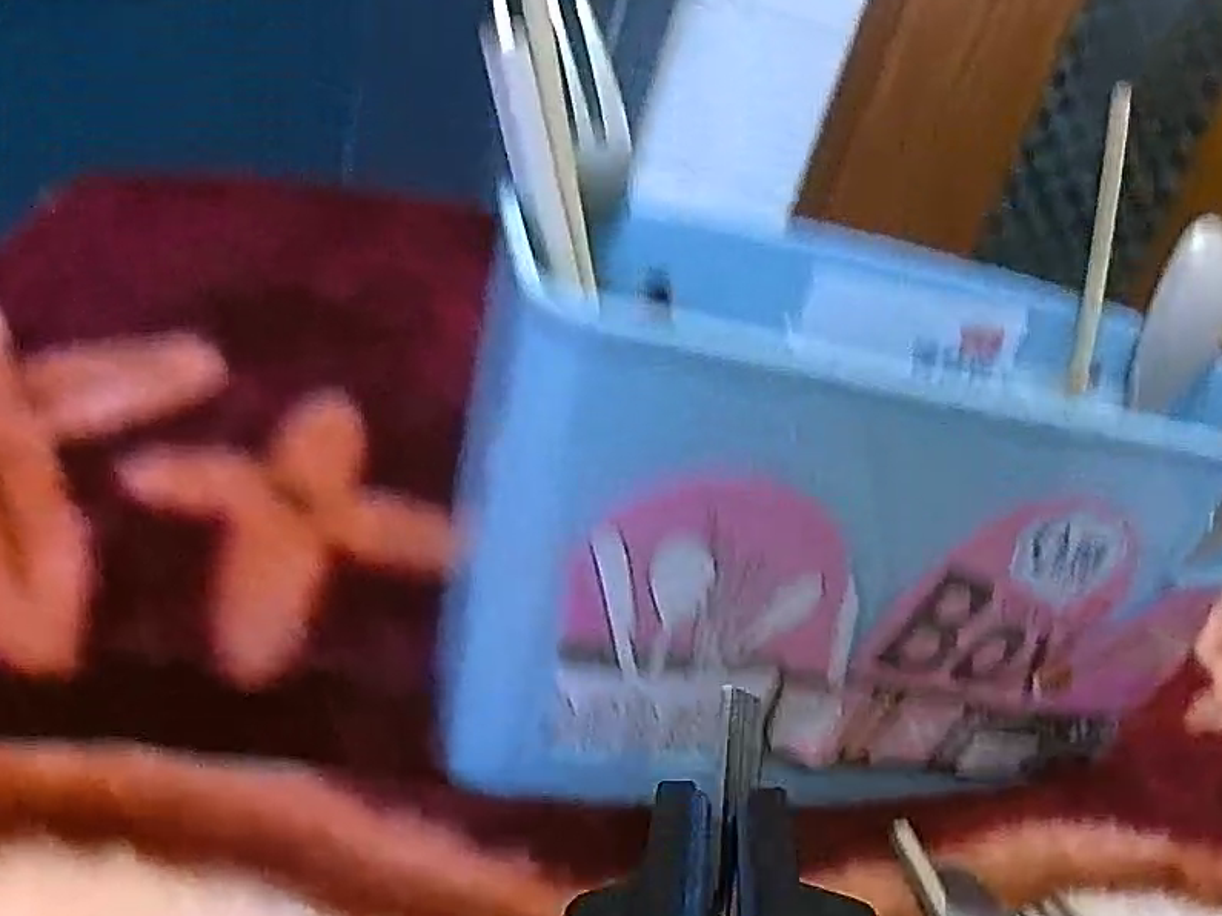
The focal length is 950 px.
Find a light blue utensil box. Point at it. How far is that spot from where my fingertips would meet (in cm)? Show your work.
Where the fingertips would meet: pixel (728, 812), depth ≈ 13.1 cm
Light blue utensil box: pixel (813, 474), depth ≈ 15.2 cm
Ahead = object depth - fingertip depth = 15.2 - 13.1 = 2.1 cm
Right of the fingertips ≈ 1.4 cm
Down from the fingertips ≈ -4.9 cm
Distance = √(ahead² + right² + down²) = √(2.1² + 1.4² + (-4.9)²) = 5.5 cm
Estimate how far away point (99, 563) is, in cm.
19.3
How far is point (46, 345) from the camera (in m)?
0.24
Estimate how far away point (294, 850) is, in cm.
15.9
